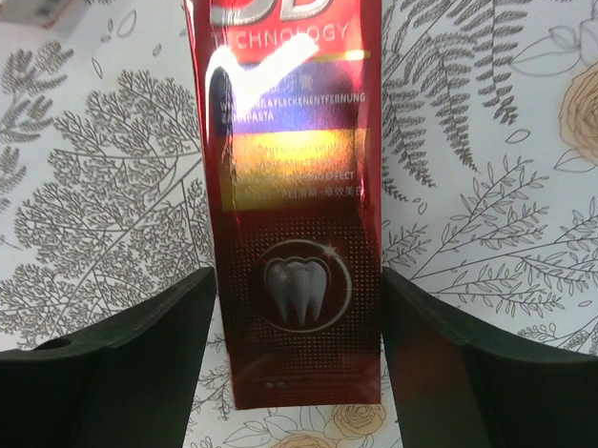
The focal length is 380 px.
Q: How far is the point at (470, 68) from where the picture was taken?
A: about 14.3 cm
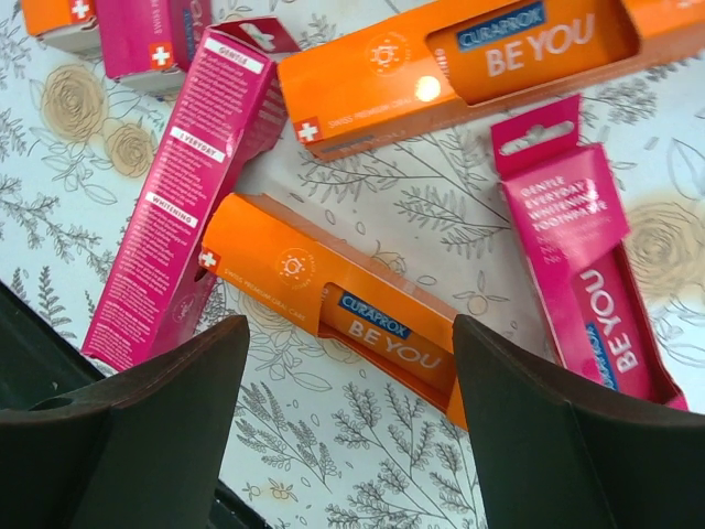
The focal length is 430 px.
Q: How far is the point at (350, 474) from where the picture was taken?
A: about 22.4 cm
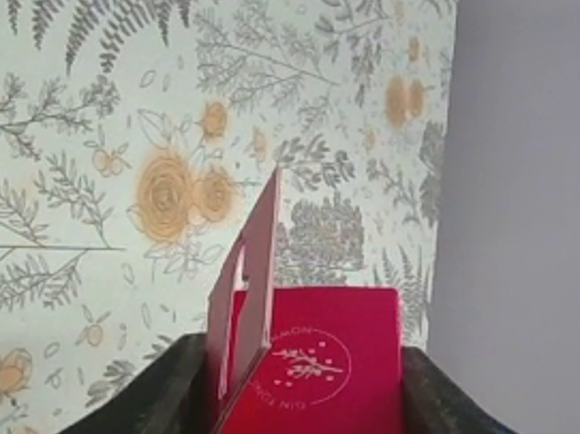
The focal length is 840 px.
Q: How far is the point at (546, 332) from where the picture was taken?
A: about 70.6 cm
